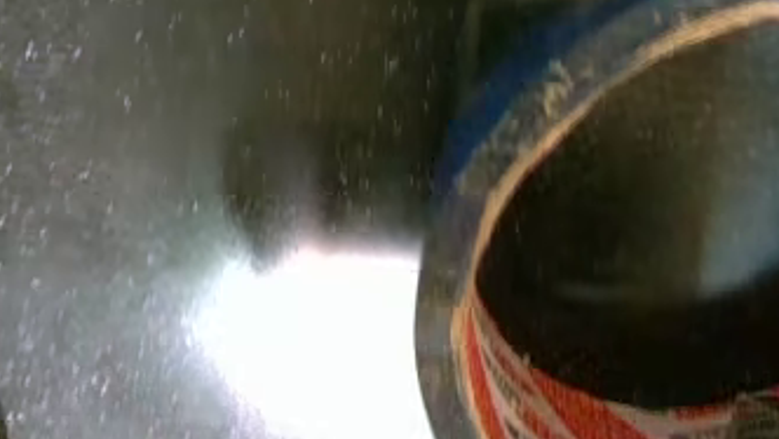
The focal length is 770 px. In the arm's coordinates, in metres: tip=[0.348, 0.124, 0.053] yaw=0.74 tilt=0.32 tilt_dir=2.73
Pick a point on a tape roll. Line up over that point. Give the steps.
Tape roll: pixel (691, 252)
Going straight down, the gripper lands at: (409, 281)
Offset right in the picture ~ 0.052 m
Offset up in the picture ~ 0.009 m
Picture right, in the arm's axes = (cos(yaw), sin(yaw)) = (cos(0.74), sin(0.74)) = (0.738, 0.674)
Picture up, in the arm's axes = (-sin(yaw), cos(yaw)) = (-0.674, 0.738)
Move = offset right * picture right + offset up * picture up = 0.052 * (0.738, 0.674) + 0.009 * (-0.674, 0.738) = (0.032, 0.042) m
New position = tip + move = (0.348, 0.124) + (0.032, 0.042) = (0.380, 0.166) m
Distance to move = sqrt(0.032**2 + 0.042**2) = 0.053 m
Lined up already (within 0.02 m)? 0.053 >= 0.02, so no
